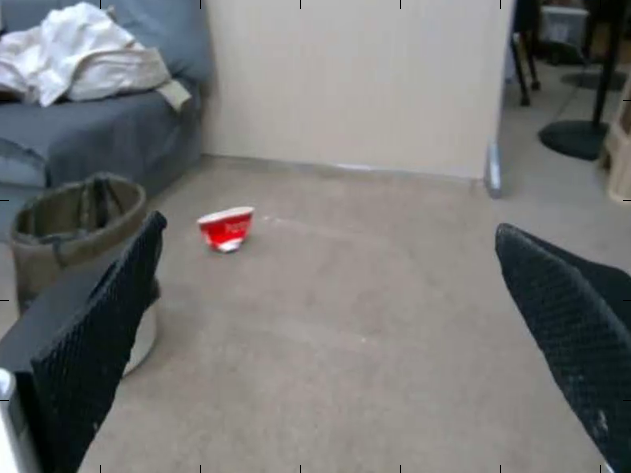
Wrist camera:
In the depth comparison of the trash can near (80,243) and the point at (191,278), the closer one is the trash can near (80,243).
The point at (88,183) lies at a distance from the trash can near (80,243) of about 9.1 inches.
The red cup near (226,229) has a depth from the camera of 43.9 inches.
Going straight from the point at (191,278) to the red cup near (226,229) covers 6.0 inches.
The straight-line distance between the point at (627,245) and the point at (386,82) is 32.8 inches.
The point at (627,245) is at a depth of 44.1 inches.
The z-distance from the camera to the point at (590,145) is 65.5 inches.
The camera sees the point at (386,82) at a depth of 57.8 inches.
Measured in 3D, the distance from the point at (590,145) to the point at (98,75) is 74.6 inches.
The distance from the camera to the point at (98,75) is 49.0 inches.
